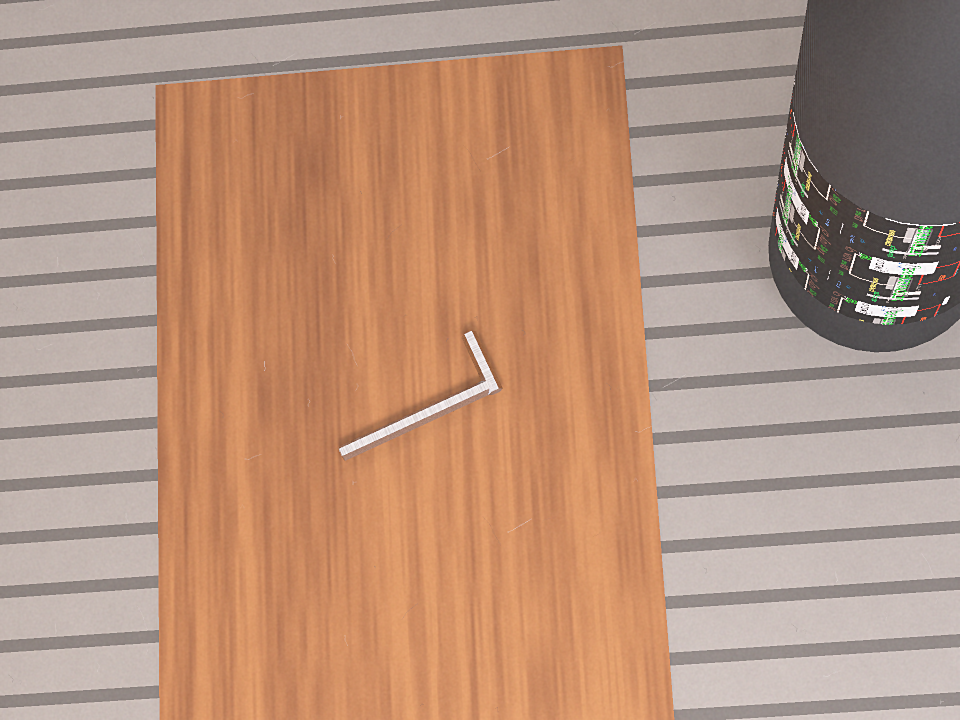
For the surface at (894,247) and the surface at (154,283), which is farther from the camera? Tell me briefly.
It would be the surface at (154,283).
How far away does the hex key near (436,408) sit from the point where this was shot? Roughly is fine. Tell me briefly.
That's 78 centimetres.
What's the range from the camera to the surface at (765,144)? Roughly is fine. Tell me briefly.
81 centimetres, roughly.
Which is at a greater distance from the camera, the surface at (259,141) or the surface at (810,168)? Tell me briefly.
The surface at (259,141) is further away.
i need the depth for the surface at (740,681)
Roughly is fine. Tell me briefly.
Somewhere near 75 centimetres.
